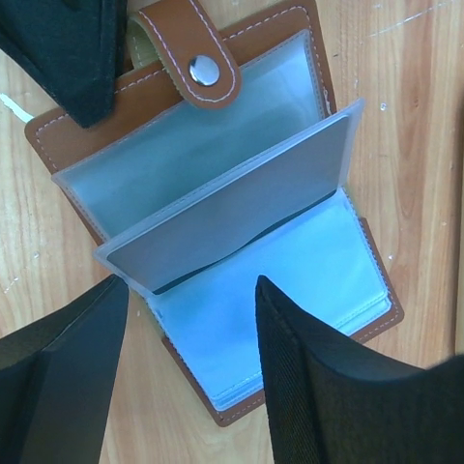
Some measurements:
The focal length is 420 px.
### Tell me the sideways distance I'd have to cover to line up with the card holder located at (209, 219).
0.008 m right

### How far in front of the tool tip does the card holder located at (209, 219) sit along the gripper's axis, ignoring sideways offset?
0.009 m

